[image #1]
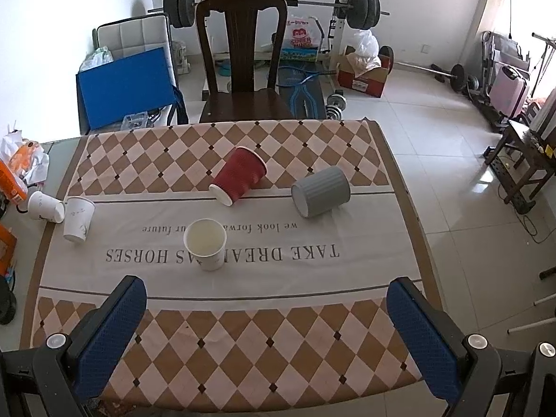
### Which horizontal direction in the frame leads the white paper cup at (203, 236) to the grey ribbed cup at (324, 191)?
Right.

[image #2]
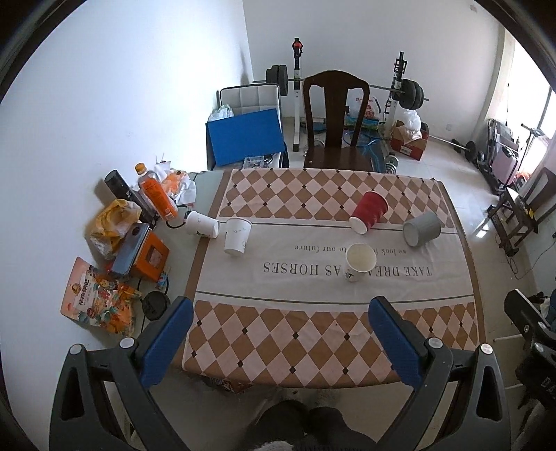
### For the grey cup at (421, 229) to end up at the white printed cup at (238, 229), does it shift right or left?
Left.

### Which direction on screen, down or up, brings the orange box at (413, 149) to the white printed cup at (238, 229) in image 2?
Down.

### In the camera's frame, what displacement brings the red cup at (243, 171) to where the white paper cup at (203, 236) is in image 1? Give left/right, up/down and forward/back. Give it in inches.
2.4 inches to the left, then 4.7 inches down, then 4.1 inches back.

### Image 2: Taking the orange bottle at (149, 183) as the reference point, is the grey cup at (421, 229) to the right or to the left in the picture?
Right.

